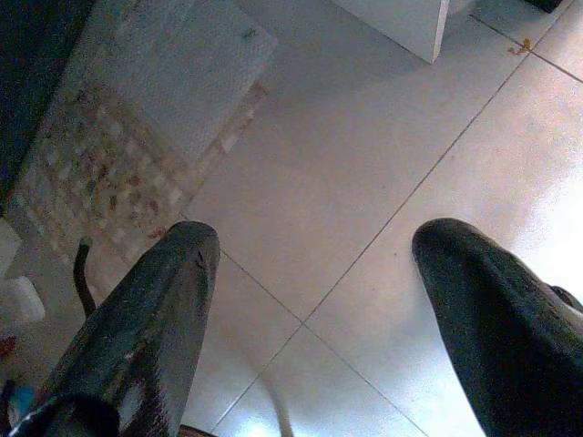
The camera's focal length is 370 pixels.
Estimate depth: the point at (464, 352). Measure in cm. About 8.0 centimeters.
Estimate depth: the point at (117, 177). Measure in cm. About 79.3 centimeters.
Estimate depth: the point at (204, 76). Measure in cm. About 70.4 centimeters.
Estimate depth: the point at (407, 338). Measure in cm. About 61.2 centimeters.
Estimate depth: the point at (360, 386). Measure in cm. About 64.5 centimeters.
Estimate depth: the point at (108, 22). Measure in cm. About 78.3 centimeters.
